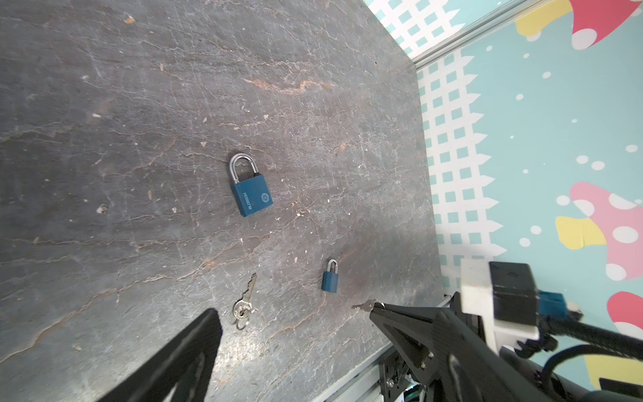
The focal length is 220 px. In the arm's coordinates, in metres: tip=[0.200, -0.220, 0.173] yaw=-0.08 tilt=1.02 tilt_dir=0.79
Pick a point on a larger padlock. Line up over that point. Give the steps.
Larger padlock: pixel (251, 190)
Going straight down, the gripper lands at: (192, 287)
Offset right in the picture ≈ 0.042 m
Offset up in the picture ≈ 0.090 m
Picture right, in the arm's axes = (cos(yaw), sin(yaw)) = (cos(-0.08), sin(-0.08)) = (0.997, -0.080)
Picture up, in the arm's axes = (-sin(yaw), cos(yaw)) = (0.080, 0.997)
Move = offset right · picture right + offset up · picture up = 0.042 · (0.997, -0.080) + 0.090 · (0.080, 0.997) = (0.049, 0.086) m
New position = tip + move = (0.200, -0.220) + (0.049, 0.086) = (0.249, -0.134) m
Length of the move = √(0.049² + 0.086²) = 0.099 m
Lined up before moving (within 0.02 m)? 0.099 ≥ 0.02, so no
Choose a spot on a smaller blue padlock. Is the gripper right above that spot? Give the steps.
Smaller blue padlock: pixel (331, 277)
Going straight down, the gripper lands at: (192, 287)
Offset right in the picture ≈ 0.176 m
Offset up in the picture ≈ -0.003 m
Picture right, in the arm's axes = (cos(yaw), sin(yaw)) = (cos(-0.08), sin(-0.08)) = (0.997, -0.080)
Picture up, in the arm's axes = (-sin(yaw), cos(yaw)) = (0.080, 0.997)
Move = offset right · picture right + offset up · picture up = 0.176 · (0.997, -0.080) + (-0.003) · (0.080, 0.997) = (0.175, -0.017) m
New position = tip + move = (0.200, -0.220) + (0.175, -0.017) = (0.375, -0.237) m
Length of the move = √(0.175² + (-0.017)²) = 0.176 m
Lined up (within 0.02 m)? 0.176 ≥ 0.02, so no
